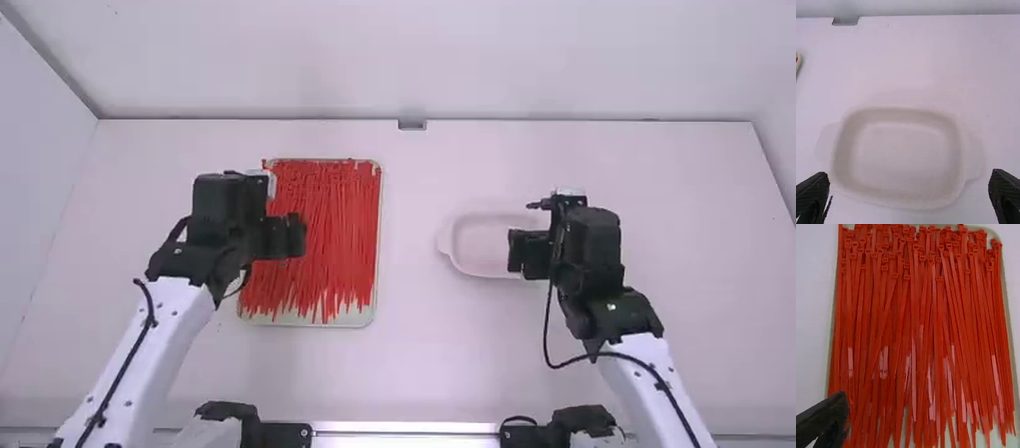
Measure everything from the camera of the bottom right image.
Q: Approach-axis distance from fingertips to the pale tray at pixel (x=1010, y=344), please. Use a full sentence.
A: Looking down the gripper's axis, the fingertips are behind the pale tray at pixel (x=1010, y=344) by 0.188 m.
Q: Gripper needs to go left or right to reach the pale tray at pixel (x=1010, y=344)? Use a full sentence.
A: Measured against the claw, the pale tray at pixel (x=1010, y=344) lies right.
